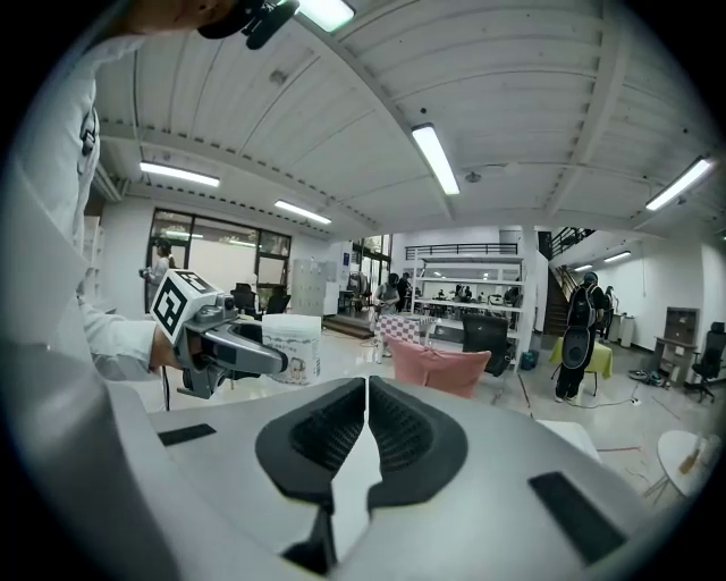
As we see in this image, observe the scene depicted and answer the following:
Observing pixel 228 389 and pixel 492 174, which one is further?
pixel 492 174

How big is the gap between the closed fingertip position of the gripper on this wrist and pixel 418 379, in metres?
1.080

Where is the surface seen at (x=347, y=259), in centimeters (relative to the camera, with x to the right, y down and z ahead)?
(-69.4, -117.2, 580.0)

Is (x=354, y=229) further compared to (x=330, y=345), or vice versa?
(x=354, y=229)

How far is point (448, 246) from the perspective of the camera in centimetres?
688.6

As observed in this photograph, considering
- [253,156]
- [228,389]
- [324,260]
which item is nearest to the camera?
[228,389]

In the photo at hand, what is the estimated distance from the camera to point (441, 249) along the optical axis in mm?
6883

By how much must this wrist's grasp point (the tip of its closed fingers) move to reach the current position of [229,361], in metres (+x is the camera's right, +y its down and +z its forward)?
(-0.145, 0.022, 0.045)

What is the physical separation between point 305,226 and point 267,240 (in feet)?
3.906

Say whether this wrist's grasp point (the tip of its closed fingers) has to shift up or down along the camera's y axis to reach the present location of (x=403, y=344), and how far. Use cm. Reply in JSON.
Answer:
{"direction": "down", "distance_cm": 26.1}

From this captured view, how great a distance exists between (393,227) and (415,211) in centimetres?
85.1

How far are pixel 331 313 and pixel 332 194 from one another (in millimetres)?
3601

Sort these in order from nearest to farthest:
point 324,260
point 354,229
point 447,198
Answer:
point 447,198 < point 354,229 < point 324,260

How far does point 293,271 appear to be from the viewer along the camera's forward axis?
14.904 feet

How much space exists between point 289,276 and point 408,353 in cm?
467.6

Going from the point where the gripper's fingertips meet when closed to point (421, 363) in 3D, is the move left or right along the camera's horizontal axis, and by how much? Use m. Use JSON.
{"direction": "right", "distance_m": 0.318}

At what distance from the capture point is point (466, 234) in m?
6.925

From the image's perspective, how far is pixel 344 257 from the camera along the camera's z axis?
5.876 m

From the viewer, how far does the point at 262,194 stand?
9.765ft

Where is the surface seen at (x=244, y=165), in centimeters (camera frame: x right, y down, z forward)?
(-183.0, -190.4, 186.5)

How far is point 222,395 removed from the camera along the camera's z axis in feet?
4.569

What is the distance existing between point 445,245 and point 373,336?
513.9 cm

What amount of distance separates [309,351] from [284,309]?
120.36 inches

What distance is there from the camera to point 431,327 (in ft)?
9.448

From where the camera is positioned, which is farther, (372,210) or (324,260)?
(324,260)

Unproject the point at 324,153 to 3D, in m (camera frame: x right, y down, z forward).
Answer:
(-0.590, -1.922, 1.944)

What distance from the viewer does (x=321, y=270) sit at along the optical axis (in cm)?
500.8
